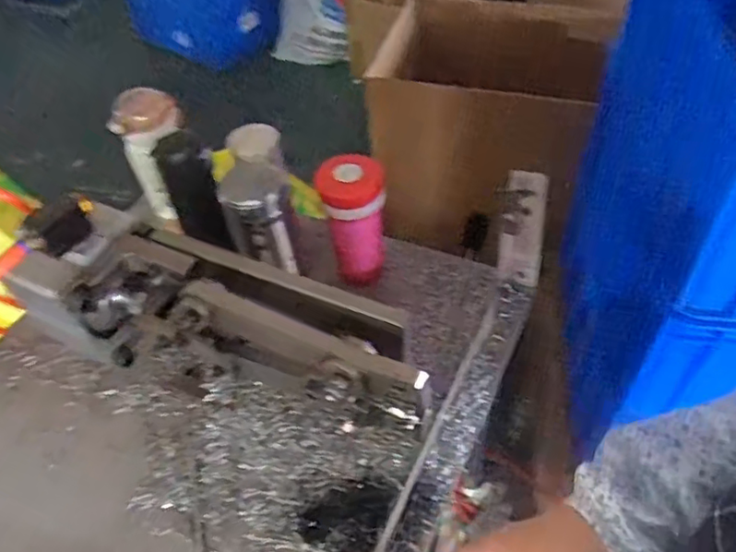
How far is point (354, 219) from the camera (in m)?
0.693
